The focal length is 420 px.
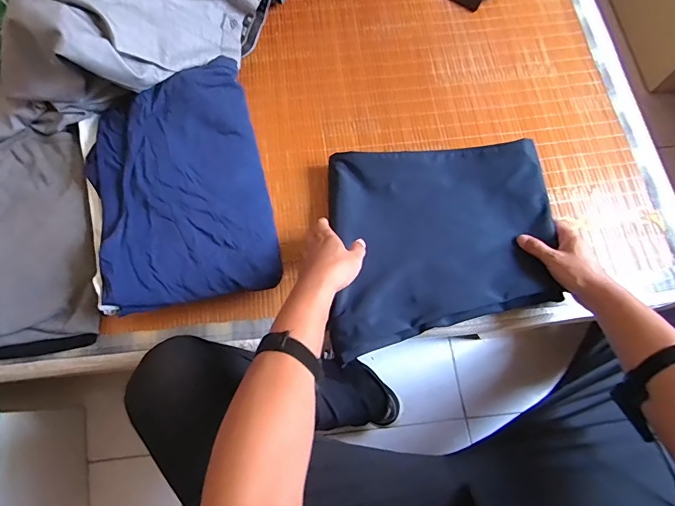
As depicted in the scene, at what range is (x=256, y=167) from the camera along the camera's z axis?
651mm

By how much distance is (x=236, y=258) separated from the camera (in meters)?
0.603

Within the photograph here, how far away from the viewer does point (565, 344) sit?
0.908m

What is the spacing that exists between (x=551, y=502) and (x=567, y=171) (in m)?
0.520

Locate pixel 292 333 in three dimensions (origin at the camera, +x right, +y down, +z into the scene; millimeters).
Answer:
(-47, 82, 425)

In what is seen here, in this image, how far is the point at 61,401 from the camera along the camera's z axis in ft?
2.814

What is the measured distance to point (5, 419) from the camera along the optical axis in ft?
2.022

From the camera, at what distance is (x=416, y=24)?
2.764 ft

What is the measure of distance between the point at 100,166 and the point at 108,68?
147mm

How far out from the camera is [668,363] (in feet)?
1.525

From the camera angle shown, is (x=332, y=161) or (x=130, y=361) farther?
(x=332, y=161)

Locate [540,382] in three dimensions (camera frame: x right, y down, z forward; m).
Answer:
(0.431, 0.276, 0.916)

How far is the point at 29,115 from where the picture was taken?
65.6 cm

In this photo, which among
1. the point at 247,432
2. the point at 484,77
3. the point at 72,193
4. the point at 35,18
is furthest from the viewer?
the point at 484,77

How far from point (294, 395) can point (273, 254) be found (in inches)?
10.58

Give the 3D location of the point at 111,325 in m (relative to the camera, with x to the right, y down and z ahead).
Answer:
(-0.338, 0.108, 0.605)

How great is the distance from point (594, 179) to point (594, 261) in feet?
0.714

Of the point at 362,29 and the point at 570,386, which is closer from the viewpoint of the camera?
the point at 570,386

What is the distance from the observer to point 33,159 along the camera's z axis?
66.4 cm

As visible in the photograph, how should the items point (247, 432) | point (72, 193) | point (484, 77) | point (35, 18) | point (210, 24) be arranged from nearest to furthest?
point (247, 432), point (35, 18), point (72, 193), point (210, 24), point (484, 77)

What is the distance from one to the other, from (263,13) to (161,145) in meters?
0.383

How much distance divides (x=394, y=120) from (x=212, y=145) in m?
0.330

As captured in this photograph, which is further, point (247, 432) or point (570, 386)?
point (570, 386)
